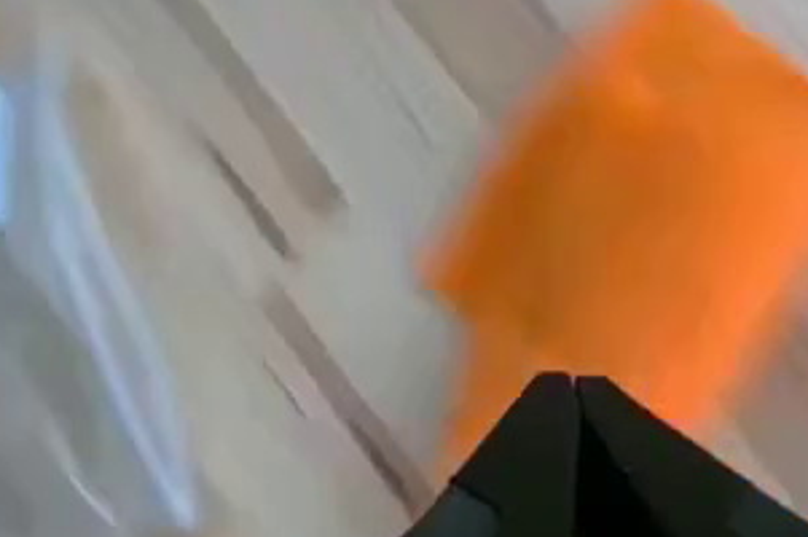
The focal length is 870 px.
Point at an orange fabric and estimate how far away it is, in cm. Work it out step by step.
Position in the image: (648, 218)
Endpoints: (498, 165), (745, 355)
Apparent span = sqrt((745 - 498)**2 + (355 - 165)**2) = 312 px
Actual span ~ 7.3 cm
Distance from the camera = focal length * actual span / apparent span = 870 * 7.3 / 312 = 20.4 cm
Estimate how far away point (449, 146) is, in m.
0.225
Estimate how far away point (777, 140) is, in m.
0.183
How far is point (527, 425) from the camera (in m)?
0.089
